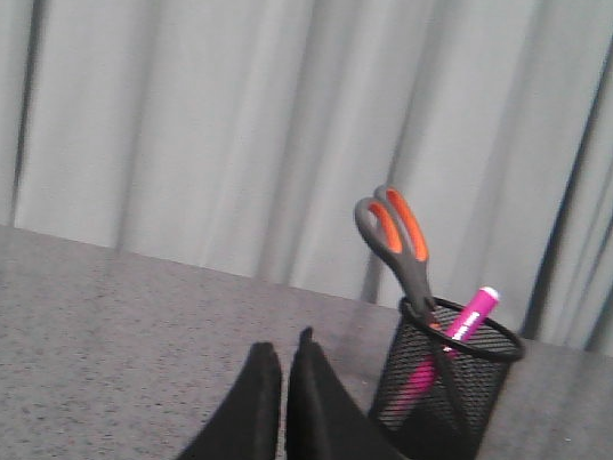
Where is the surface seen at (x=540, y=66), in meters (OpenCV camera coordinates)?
(0.275, -0.192, 0.676)

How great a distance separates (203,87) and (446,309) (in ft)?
1.10

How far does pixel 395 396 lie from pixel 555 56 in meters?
0.47

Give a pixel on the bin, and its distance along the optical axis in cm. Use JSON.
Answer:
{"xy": [446, 400], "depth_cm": 39.1}

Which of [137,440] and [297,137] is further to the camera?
[297,137]

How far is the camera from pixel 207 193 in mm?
614

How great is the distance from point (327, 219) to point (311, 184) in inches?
1.79

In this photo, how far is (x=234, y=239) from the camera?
62.0cm

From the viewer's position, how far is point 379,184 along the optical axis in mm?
652

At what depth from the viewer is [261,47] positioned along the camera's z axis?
572 millimetres

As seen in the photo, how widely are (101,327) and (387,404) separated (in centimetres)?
23.4

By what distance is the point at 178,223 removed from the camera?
625 millimetres

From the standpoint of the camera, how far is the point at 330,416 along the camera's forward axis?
3.30 inches

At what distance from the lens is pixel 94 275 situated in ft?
1.77

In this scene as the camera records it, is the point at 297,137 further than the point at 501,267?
No

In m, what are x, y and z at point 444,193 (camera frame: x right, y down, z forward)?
(0.160, -0.043, 0.660)

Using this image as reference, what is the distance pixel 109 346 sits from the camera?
42.9 cm
